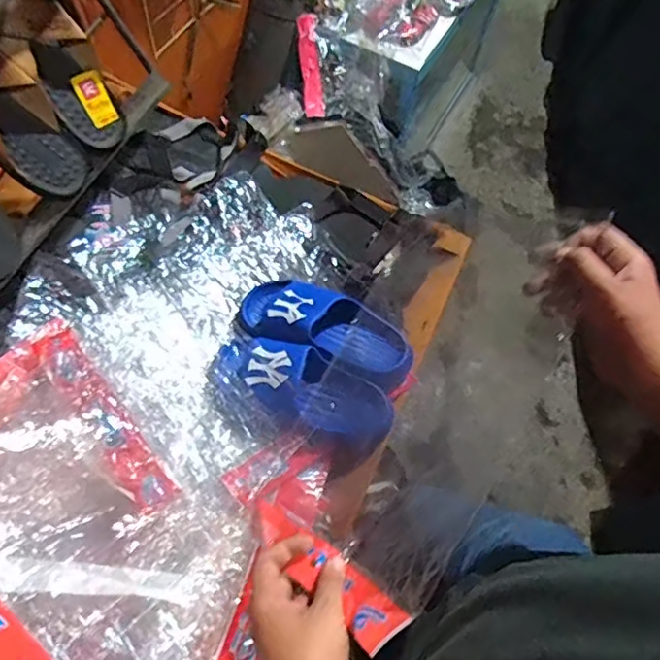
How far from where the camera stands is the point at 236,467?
0.644 metres

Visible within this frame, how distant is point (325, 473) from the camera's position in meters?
0.672

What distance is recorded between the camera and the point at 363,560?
0.494 metres

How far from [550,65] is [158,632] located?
2222 millimetres

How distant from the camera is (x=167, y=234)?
2.554ft

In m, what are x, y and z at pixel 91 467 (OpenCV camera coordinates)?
(-0.255, 0.147, 0.608)

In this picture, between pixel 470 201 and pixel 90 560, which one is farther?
pixel 470 201

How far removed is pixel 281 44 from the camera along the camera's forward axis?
1.282m

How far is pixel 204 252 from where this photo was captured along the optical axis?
779 millimetres

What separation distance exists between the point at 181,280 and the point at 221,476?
266mm

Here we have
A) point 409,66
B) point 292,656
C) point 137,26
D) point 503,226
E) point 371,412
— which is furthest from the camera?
point 503,226

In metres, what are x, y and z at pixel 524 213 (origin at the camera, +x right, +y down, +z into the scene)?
(0.621, -0.373, 1.815)

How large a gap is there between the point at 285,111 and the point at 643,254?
0.883m

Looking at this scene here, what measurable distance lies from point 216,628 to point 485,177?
1.647 m

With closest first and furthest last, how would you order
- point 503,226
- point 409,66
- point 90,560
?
1. point 90,560
2. point 409,66
3. point 503,226

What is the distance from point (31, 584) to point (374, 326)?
46.0 centimetres

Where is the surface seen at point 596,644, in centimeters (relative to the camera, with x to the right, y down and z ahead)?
(12.2, 14.5, 26.1)

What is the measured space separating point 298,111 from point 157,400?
763 mm

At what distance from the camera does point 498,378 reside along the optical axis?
158.0cm

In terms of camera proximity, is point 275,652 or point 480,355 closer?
point 275,652

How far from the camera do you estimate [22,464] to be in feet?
1.945

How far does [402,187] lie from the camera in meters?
1.418

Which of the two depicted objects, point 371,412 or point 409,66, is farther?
point 409,66
